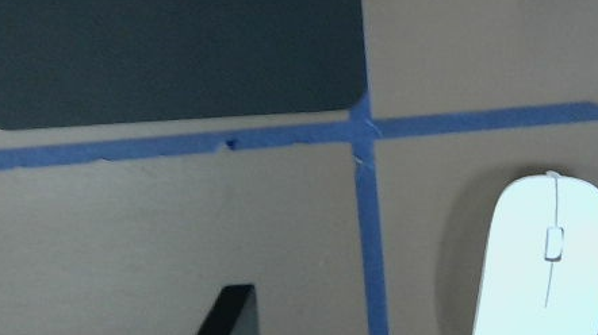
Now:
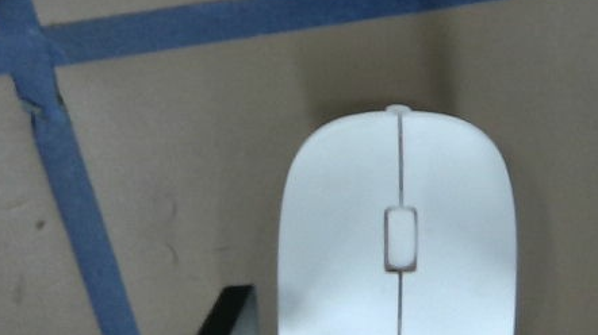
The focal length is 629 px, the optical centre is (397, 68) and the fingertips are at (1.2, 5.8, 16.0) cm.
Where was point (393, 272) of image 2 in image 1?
[548, 260]
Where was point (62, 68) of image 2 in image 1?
[378, 141]
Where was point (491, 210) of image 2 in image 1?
out of view
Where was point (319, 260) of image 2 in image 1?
[509, 251]
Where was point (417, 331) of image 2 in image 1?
[557, 293]
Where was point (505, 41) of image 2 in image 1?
out of view
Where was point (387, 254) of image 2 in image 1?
[546, 251]
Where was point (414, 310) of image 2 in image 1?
[557, 281]
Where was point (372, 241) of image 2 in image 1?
[539, 243]
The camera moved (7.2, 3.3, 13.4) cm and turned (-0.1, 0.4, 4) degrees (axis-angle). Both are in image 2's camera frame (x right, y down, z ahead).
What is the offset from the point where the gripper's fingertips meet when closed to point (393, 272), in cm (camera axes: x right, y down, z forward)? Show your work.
Same point in image 1: (548, 260)
Lens distortion: small
Corrected for the turn = (548, 260) rotated by (0.1, -0.4, -4) degrees = (556, 248)
Shift in x = 556 - 393 = 163 px
Pixels from centre = 556 - 397 = 159 px
Depth = (focal length · move right - pixels from centre · move ahead) / shift = (629 · 7.2 - 159 · 13.4) / 163 = (4528.8 - 2130.6) / 163 = 2398.2 / 163 = 14.7 cm
Right of the camera = (x - centre x) · depth / focal length = (393 - 397) · 14.7 / 629 = -0.1 cm
Down from the camera = (y - centre y) · depth / focal length = (272 - 68) · 14.7 / 629 = 4.8 cm
Offset = (right, down, depth) - fingertips = (-0.1, 4.8, 14.7) - (1.2, 5.8, 16.0) = (-1.3, -1.0, -1.3) cm
Between the fingers? maybe
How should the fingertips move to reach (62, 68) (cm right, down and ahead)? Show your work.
Same point in image 1: (378, 141)
Lens distortion: small
Corrected for the turn = (378, 141) rotated by (0.1, -0.4, -4) degrees = (379, 141)
Shift in x = 379 - 62 = 317 px
Pixels from centre = 379 - 397 = -18 px
Depth = (focal length · move right - pixels from centre · move ahead) / shift = (629 · 7.2 - (-18) · 13.4) / 317 = (4528.8 - (-241.2)) / 317 = 4770 / 317 = 15.0 cm
Right of the camera = (x - centre x) · depth / focal length = (62 - 397) · 15.0 / 629 = -8.0 cm
Down from the camera = (y - centre y) · depth / focal length = (68 - 68) · 15.0 / 629 = 0.0 cm
Offset = (right, down, depth) - fingertips = (-8.0, 0.0, 15.0) - (1.2, 5.8, 16.0) = (-9.2, -5.8, -1.0) cm
Between the fingers? no
